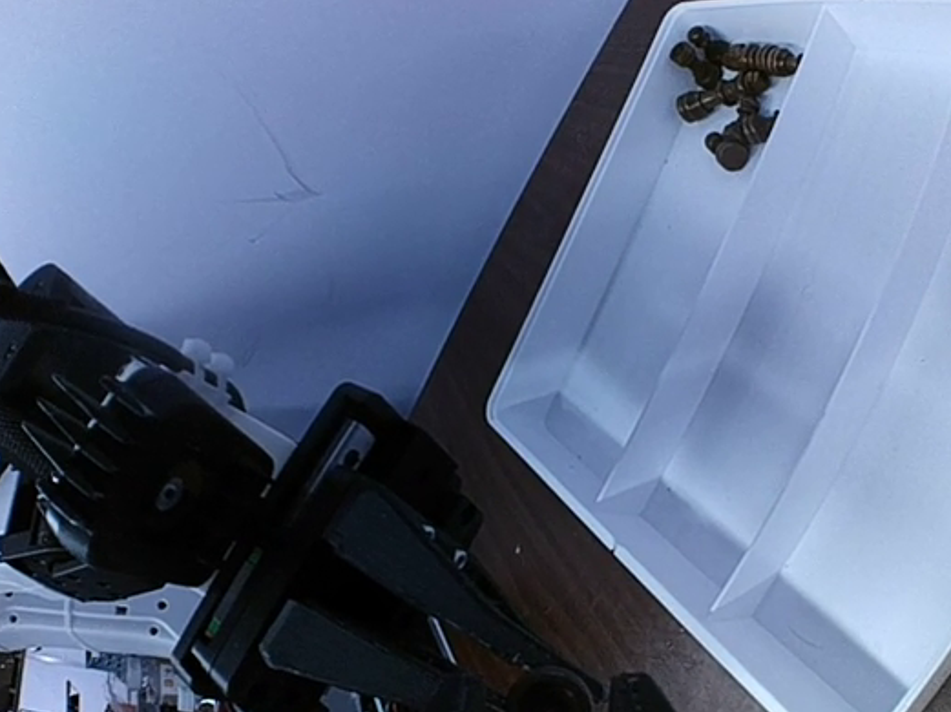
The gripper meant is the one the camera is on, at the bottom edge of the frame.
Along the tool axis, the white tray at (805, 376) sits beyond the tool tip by six inches.
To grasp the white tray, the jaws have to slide right.
